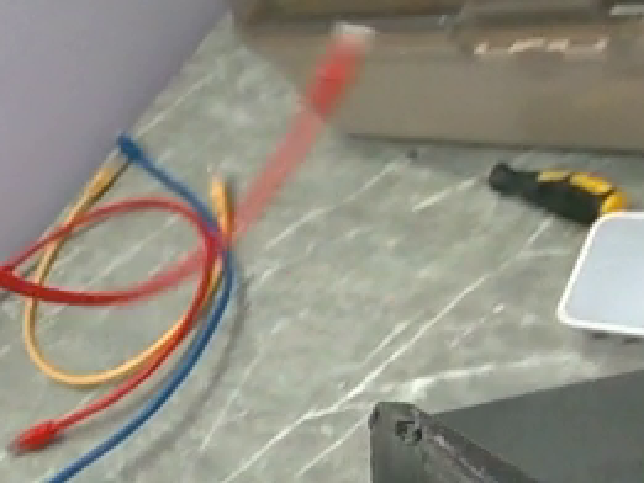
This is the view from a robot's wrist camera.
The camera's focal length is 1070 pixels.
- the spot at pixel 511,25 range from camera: 564 mm
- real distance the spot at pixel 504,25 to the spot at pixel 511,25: 4 mm
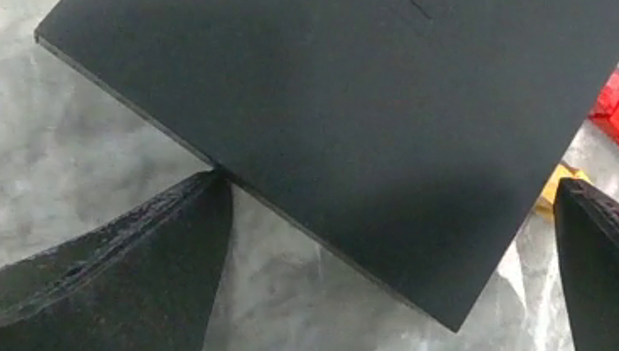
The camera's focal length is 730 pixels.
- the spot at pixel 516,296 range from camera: 188 mm
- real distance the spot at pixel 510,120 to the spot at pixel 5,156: 99 mm
